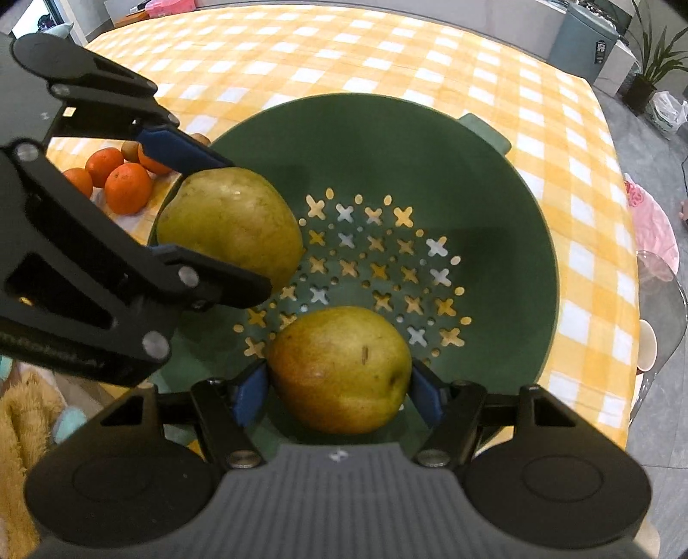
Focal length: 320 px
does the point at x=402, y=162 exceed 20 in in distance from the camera no
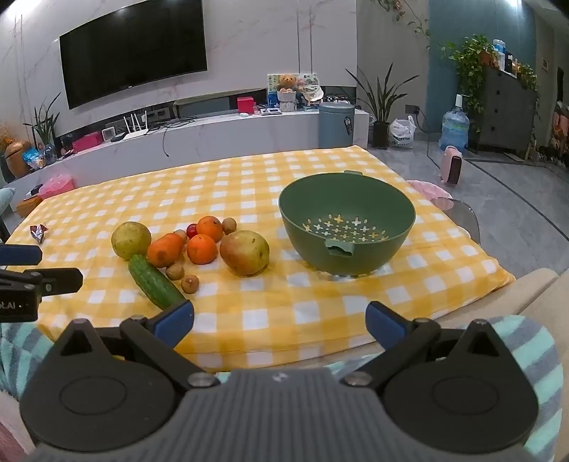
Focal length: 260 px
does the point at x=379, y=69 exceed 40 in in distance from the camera yes
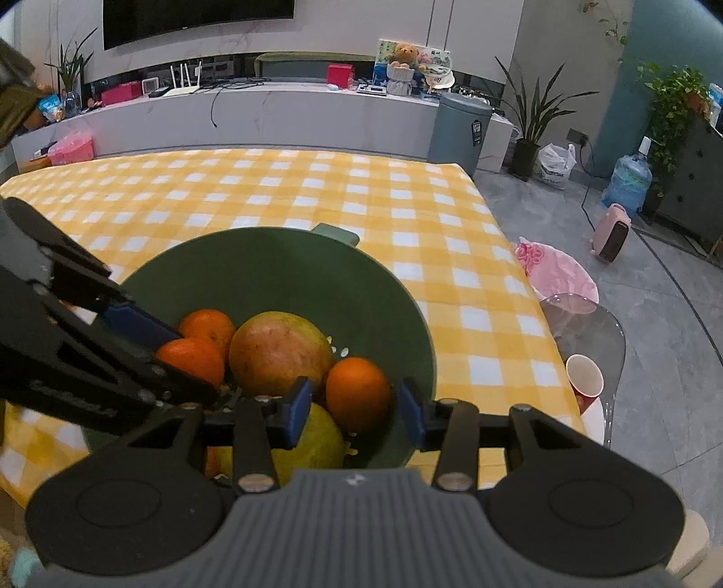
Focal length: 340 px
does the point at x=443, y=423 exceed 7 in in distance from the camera no
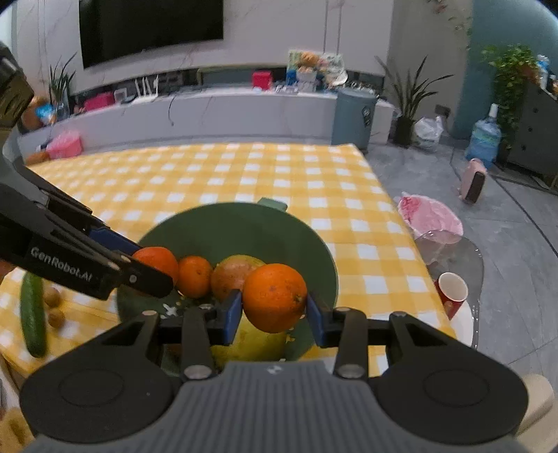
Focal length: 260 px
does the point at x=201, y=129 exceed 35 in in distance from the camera yes
